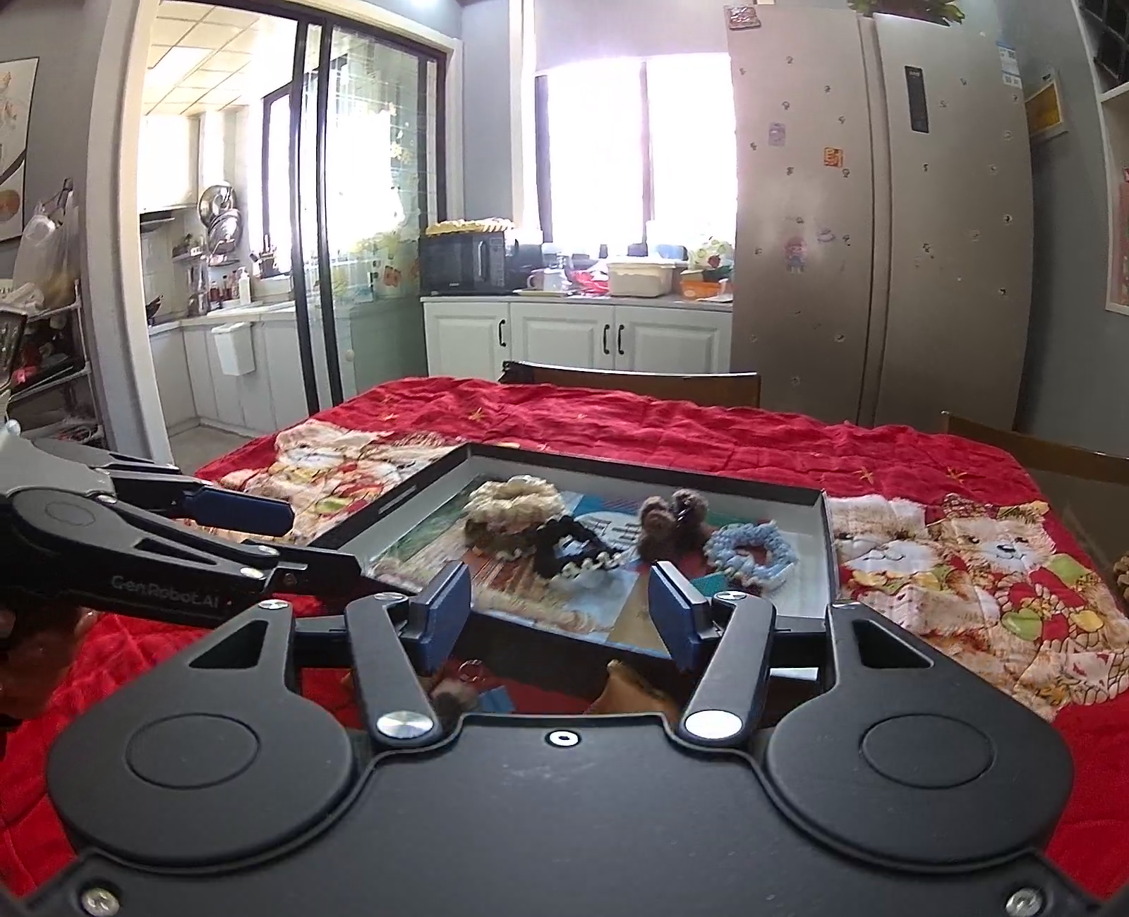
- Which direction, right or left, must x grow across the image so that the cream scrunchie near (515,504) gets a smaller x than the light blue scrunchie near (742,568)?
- Right
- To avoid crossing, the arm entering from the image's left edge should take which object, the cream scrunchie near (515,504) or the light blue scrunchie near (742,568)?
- The cream scrunchie
